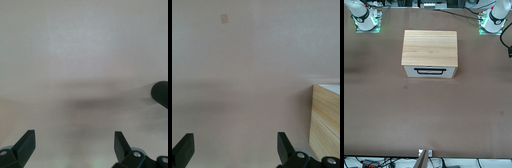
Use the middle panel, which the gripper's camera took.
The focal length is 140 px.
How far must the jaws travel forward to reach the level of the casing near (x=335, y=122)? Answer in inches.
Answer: approximately 8.8 in
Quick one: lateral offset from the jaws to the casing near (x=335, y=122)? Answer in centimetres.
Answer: 26.3 cm right
